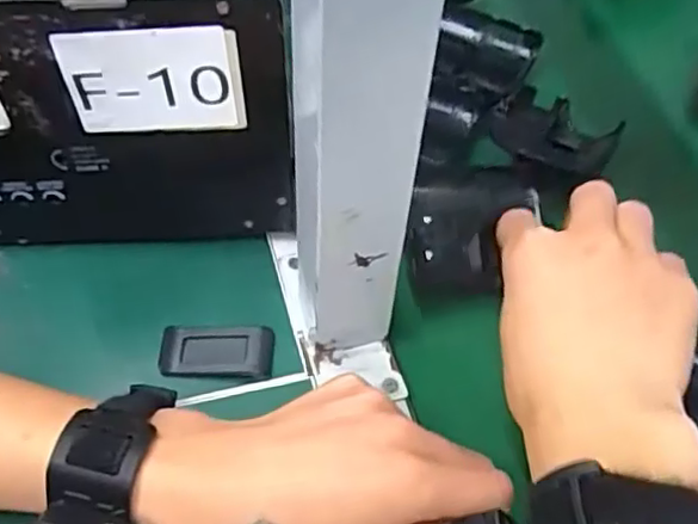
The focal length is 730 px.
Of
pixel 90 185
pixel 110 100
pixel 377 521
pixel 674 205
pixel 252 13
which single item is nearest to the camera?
pixel 377 521

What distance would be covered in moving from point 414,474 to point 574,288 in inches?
3.88

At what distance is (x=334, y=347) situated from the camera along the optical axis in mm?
362

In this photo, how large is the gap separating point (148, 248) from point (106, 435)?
0.146 m

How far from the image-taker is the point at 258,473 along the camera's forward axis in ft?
0.906

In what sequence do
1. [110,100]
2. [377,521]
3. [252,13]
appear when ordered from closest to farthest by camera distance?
1. [377,521]
2. [252,13]
3. [110,100]

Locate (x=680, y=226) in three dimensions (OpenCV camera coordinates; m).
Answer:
(0.199, -0.019, 0.456)

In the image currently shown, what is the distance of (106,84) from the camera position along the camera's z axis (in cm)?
32.2

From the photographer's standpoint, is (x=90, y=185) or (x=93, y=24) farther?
(x=90, y=185)

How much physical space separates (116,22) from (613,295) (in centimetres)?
22.4

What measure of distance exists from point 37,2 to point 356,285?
0.555 ft

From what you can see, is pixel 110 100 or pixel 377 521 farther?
pixel 110 100

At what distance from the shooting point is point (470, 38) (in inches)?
19.76

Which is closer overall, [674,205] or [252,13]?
[252,13]

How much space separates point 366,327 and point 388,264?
4.9 cm

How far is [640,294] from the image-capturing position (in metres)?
0.292

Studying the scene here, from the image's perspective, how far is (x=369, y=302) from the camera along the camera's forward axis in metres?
0.339

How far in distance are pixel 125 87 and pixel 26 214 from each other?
0.335 feet

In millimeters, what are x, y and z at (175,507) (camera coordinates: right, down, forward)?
(-68, 97, 276)

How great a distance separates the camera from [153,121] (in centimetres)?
33.9

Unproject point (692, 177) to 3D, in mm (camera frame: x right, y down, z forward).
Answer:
(208, -49, 465)

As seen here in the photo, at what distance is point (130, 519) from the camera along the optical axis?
0.278 m

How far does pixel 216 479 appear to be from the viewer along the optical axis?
27.6cm
